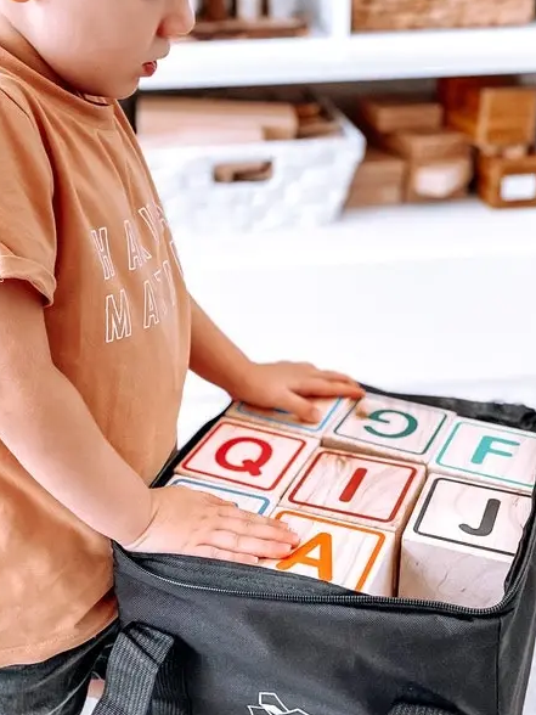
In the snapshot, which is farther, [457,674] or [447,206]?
[447,206]

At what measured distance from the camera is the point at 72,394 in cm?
59

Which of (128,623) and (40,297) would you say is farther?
(128,623)

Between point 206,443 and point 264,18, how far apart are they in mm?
814

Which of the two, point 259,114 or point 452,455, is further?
point 259,114

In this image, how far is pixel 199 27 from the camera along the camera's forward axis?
1.33 m

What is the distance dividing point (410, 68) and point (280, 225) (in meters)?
0.27

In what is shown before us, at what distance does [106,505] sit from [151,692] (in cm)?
13

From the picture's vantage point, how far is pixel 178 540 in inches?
25.3

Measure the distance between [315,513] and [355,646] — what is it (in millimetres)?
106

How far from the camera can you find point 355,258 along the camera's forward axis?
1334 mm

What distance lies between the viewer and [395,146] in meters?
1.49

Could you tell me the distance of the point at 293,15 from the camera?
145 centimetres

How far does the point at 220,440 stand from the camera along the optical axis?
769 millimetres

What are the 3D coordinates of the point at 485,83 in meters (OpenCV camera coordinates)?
(0.31, -0.39, 1.42)

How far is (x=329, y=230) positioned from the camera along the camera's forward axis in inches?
54.7

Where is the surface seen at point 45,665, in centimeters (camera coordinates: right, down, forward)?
(-16, 22, 70)

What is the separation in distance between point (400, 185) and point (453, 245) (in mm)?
162

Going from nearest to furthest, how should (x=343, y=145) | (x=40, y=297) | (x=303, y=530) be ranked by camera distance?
1. (x=40, y=297)
2. (x=303, y=530)
3. (x=343, y=145)

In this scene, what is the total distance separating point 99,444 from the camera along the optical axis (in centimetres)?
61

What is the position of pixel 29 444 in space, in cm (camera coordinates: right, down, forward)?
(-14, 5, 58)

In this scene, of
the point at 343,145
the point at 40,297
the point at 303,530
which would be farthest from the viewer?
the point at 343,145

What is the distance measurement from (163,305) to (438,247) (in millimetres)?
722
